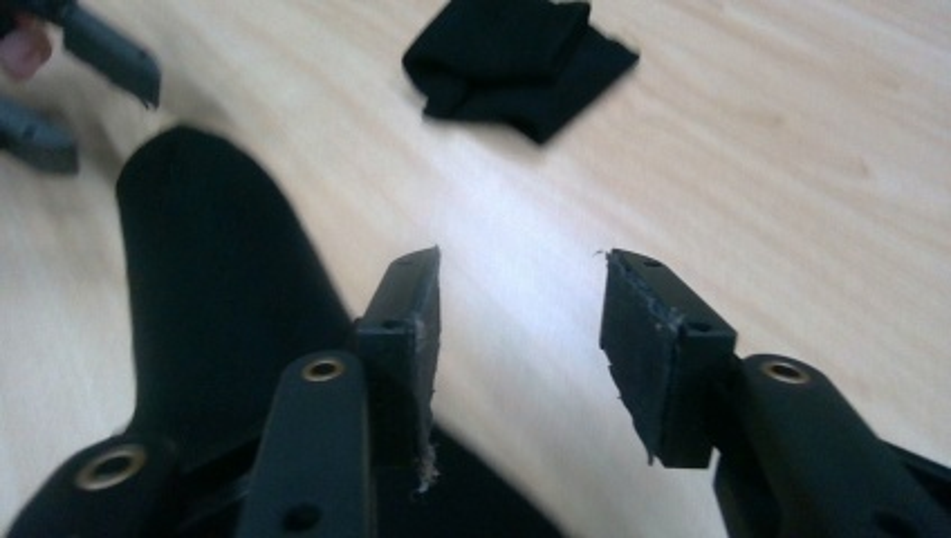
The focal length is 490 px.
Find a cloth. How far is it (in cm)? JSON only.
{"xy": [510, 61], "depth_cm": 22.1}
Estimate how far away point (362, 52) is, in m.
0.27
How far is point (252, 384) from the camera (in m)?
0.17
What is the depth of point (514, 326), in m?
0.18
